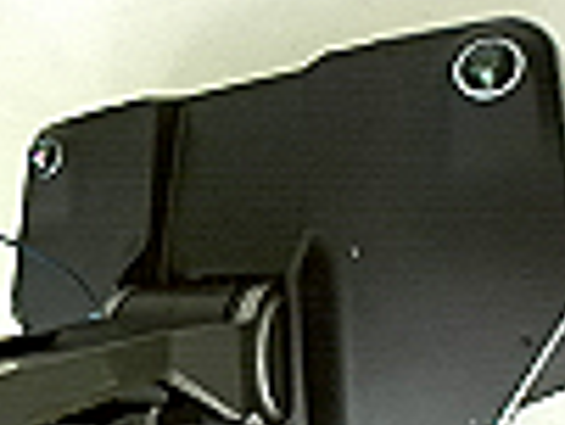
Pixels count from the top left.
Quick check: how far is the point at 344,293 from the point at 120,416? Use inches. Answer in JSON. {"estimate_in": 8.6}
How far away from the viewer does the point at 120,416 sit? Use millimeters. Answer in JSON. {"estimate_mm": 335}
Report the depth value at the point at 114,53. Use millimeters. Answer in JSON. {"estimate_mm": 983}
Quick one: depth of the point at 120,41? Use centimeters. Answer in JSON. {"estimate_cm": 98.0}
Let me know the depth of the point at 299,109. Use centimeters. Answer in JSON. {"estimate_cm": 56.9}
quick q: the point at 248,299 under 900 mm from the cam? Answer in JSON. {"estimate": true}
